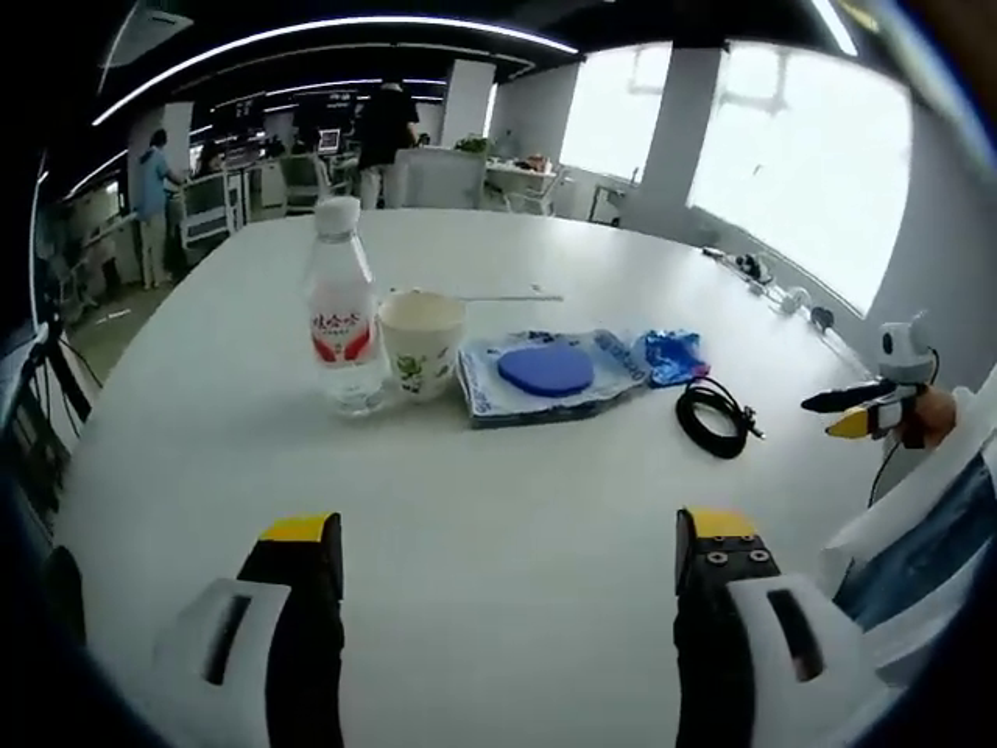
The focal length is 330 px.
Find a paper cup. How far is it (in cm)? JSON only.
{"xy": [416, 343], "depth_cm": 24.4}
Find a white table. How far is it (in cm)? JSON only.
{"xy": [513, 516], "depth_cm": 22.2}
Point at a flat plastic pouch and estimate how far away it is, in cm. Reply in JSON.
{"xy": [486, 396], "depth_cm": 29.9}
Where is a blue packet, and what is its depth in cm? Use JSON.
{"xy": [673, 356], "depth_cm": 41.5}
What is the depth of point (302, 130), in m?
1.686
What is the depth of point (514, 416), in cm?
28.8
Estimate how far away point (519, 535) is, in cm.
21.0
